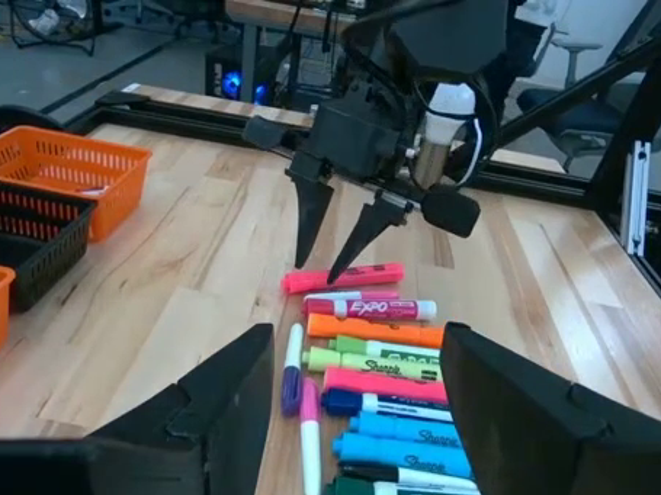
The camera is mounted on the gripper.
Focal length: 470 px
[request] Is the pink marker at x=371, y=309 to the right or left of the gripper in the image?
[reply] Right
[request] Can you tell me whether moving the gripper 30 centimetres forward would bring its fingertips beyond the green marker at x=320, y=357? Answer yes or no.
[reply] Yes
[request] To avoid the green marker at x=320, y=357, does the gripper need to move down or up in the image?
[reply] Up
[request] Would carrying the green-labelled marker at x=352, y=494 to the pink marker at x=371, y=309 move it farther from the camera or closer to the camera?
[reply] Farther
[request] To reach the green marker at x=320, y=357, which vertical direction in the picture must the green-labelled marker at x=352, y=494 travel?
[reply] Up
